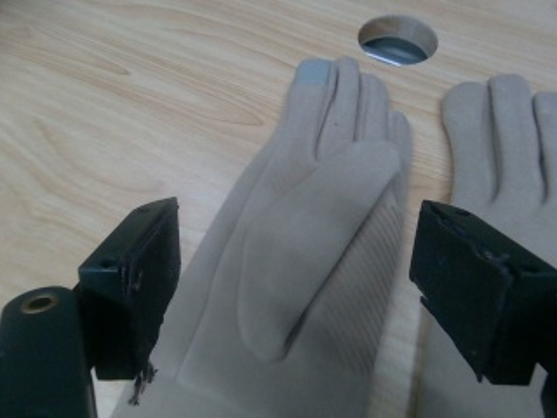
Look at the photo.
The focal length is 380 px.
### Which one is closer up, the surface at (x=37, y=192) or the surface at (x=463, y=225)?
Closer: the surface at (x=463, y=225)

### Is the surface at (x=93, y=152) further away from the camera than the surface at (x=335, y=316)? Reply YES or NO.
YES

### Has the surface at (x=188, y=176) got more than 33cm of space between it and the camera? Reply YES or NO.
NO

